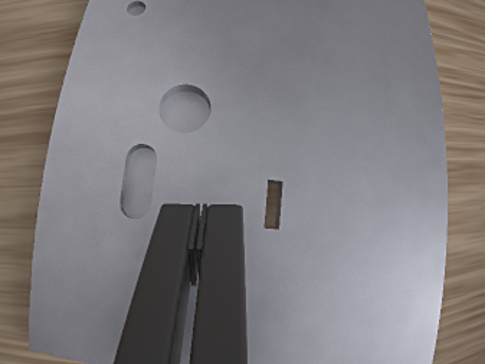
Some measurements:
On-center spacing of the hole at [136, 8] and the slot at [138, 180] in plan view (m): 0.084
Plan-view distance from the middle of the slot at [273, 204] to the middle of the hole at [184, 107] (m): 0.054
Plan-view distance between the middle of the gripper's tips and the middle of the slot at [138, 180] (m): 0.030
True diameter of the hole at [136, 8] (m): 0.009
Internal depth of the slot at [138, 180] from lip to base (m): 0.006
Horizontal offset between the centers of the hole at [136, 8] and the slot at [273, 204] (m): 0.111
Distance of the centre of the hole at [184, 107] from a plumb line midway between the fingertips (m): 0.048
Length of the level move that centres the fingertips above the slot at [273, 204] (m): 0.030
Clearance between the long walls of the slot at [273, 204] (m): 0.006
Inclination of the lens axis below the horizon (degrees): 78
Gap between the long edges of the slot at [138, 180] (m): 0.013
